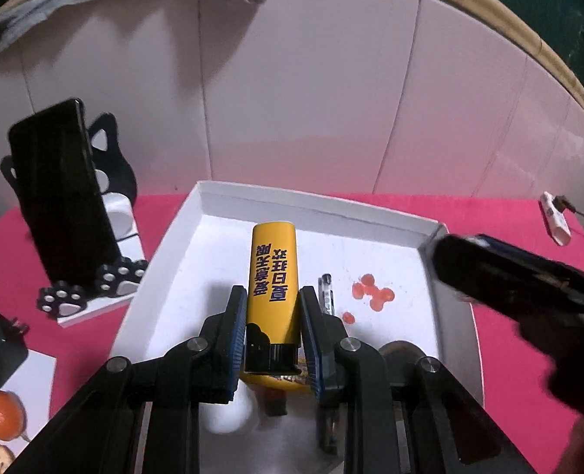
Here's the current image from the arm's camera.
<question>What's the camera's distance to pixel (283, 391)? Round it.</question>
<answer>about 15 cm</answer>
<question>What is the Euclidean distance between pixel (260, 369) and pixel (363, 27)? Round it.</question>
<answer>about 26 cm</answer>
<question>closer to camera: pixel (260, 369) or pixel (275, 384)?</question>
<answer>pixel (260, 369)</answer>
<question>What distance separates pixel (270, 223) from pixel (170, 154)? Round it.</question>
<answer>about 17 cm</answer>
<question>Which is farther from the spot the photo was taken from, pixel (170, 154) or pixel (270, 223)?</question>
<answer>pixel (170, 154)</answer>
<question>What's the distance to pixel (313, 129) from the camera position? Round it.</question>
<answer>about 25 cm</answer>
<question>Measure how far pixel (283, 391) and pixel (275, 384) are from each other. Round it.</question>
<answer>about 2 cm</answer>
